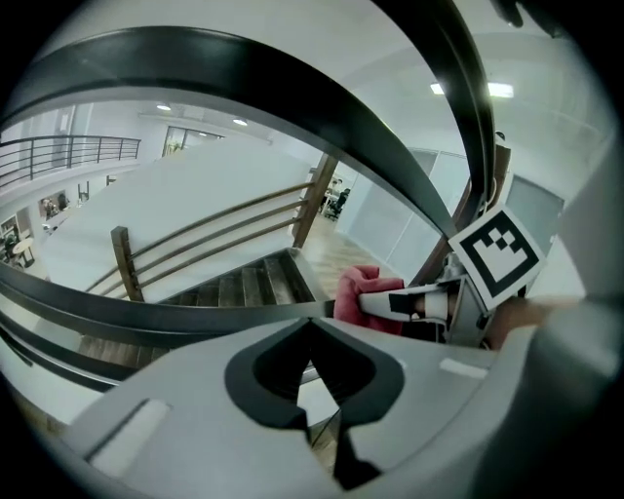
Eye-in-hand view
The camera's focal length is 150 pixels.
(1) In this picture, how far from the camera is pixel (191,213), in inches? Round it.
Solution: The depth is 46in.
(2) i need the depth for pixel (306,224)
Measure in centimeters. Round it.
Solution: The depth is 157cm.
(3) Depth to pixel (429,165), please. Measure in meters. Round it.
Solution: Roughly 1.92m.
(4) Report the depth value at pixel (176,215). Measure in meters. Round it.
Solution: It's about 1.11m away.
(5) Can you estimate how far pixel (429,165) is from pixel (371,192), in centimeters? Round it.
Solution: approx 126cm
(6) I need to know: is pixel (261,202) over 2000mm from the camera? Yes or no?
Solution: no
